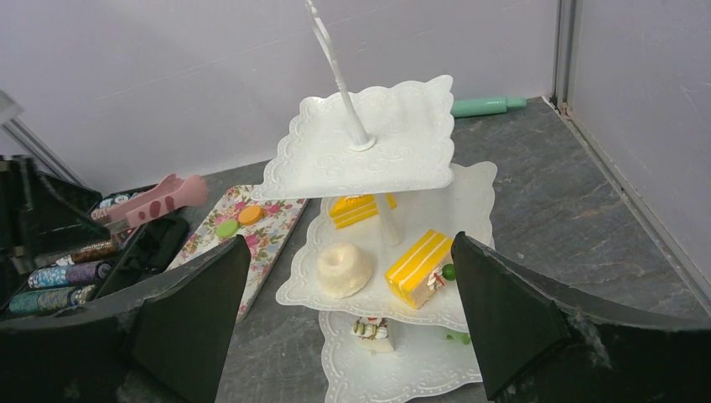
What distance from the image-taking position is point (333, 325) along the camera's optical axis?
18.05 inches

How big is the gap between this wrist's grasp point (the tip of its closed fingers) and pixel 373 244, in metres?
0.234

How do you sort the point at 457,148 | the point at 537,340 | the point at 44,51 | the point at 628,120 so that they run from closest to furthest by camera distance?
the point at 537,340
the point at 628,120
the point at 457,148
the point at 44,51

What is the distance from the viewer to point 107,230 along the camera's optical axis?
1.353 ft

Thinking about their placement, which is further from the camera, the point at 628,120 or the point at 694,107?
the point at 628,120

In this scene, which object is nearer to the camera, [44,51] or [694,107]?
[694,107]

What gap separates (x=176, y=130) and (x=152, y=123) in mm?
56

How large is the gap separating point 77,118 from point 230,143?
0.357 metres

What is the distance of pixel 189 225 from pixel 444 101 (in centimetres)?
62.6

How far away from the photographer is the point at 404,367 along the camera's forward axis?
403 mm

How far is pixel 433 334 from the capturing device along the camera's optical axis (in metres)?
0.419

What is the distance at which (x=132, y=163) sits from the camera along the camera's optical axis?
91.8 cm

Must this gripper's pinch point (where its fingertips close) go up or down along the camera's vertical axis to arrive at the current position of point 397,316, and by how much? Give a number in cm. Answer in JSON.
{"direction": "down", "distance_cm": 7.8}

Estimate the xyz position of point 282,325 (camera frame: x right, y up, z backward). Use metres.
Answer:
(-0.098, -0.169, -0.501)

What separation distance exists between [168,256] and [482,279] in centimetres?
67.9

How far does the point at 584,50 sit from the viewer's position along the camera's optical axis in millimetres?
616

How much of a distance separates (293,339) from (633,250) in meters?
0.435

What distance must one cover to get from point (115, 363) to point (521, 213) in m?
0.534

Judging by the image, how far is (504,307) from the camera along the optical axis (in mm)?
104

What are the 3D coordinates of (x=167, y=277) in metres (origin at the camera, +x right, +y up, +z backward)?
(-0.050, -0.020, -0.096)

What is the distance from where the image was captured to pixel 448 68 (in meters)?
0.713

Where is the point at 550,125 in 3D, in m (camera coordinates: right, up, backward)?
(0.347, 0.136, -0.635)

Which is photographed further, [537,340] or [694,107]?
[694,107]

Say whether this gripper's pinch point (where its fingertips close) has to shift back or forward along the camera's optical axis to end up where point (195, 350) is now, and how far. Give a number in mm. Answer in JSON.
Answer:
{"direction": "back", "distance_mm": 53}

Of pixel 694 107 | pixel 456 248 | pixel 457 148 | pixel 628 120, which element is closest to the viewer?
pixel 456 248

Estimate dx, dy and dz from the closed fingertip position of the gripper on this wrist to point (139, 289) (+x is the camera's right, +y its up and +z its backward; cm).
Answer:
(-5.1, -0.5, 6.1)

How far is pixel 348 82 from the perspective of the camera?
0.744 m
